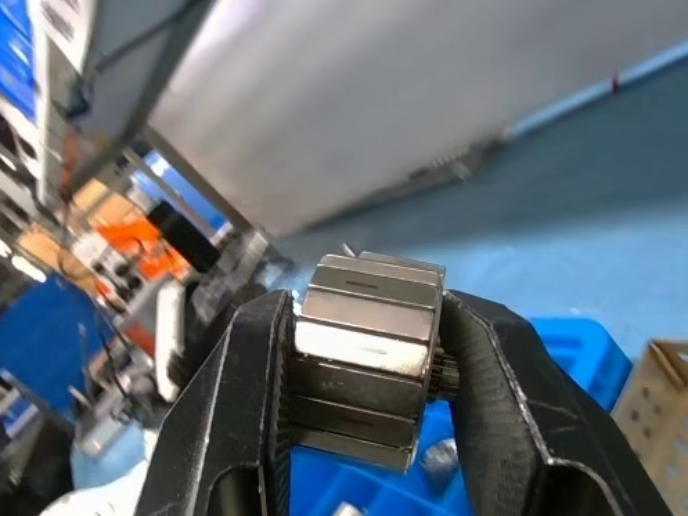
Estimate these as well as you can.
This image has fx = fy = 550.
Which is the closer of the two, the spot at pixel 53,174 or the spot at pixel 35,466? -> The nearer one is the spot at pixel 53,174.
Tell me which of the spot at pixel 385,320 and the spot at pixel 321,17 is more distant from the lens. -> The more distant is the spot at pixel 321,17.
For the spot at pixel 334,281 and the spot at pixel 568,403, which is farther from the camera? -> The spot at pixel 334,281, it's more distant.
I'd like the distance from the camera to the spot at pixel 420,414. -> The camera is 8.6 cm from the spot at pixel 420,414.
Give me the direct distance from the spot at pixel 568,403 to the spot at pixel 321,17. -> That's roughly 73.3 cm.
